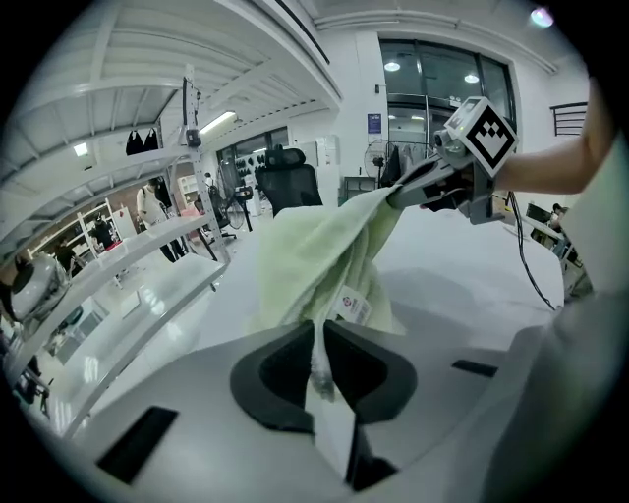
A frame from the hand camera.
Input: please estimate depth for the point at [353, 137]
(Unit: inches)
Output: 106.6in.
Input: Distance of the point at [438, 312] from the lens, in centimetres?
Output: 16.1cm.
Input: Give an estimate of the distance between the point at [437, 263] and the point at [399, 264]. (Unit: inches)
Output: 3.4in.
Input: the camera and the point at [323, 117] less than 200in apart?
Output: Yes.
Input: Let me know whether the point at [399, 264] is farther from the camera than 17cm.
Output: Yes.
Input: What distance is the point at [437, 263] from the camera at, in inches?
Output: 9.8in.
